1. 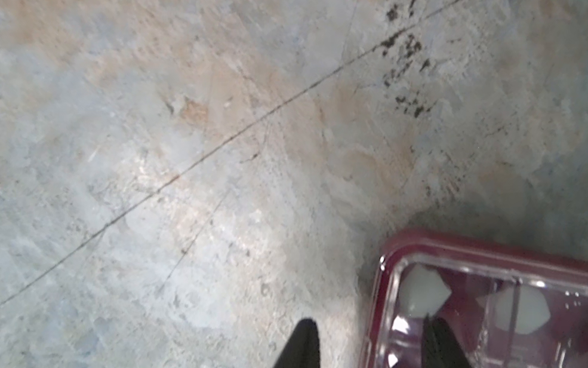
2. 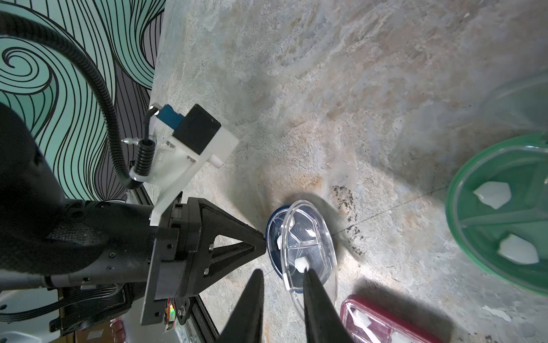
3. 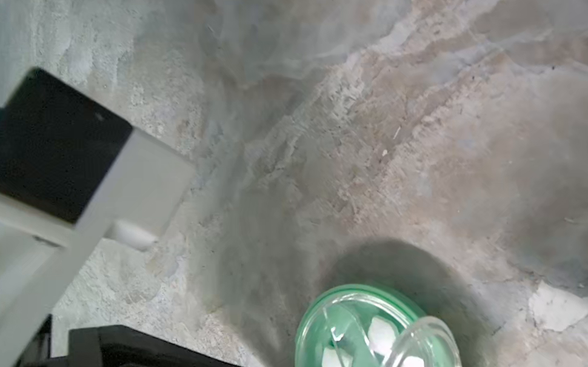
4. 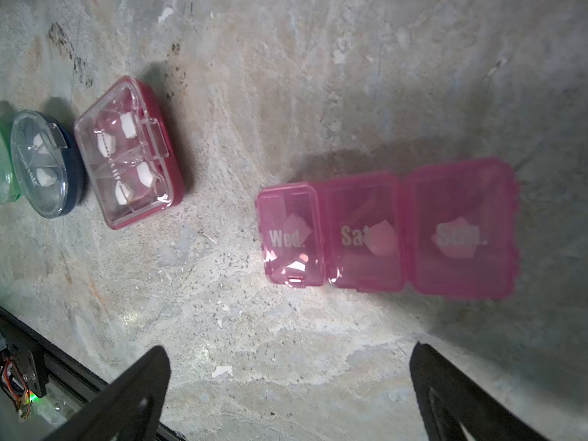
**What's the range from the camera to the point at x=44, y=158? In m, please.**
About 0.173 metres from the camera.

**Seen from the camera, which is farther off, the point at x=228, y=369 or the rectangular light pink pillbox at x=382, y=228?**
Probably the point at x=228, y=369.

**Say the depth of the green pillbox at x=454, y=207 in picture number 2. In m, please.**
About 0.112 metres.

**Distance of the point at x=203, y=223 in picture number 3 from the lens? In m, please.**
Looks like 0.238 metres.

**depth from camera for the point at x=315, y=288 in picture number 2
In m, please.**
0.079 metres from the camera.

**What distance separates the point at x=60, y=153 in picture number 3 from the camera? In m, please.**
It's 0.122 metres away.

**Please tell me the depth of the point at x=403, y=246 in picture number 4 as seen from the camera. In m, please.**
About 0.092 metres.

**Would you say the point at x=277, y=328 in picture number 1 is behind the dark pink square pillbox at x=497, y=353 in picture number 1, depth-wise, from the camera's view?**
Yes.

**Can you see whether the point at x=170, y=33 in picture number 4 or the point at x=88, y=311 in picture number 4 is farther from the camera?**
It's the point at x=88, y=311 in picture number 4.

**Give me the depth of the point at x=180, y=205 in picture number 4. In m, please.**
The point at x=180, y=205 in picture number 4 sits about 0.153 metres away.

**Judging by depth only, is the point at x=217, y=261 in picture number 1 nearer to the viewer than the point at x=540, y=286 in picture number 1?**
No.

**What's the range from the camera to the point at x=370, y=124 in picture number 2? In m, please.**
Around 0.154 metres.

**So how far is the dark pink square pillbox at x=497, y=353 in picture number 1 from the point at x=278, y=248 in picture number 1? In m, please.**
Straight line: 0.066 metres.

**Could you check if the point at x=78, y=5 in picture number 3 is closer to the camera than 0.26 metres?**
No.

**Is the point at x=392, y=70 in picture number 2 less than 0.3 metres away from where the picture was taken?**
Yes.

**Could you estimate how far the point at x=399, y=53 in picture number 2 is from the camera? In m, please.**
0.141 metres.

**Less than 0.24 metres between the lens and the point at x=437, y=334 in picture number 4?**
Yes.

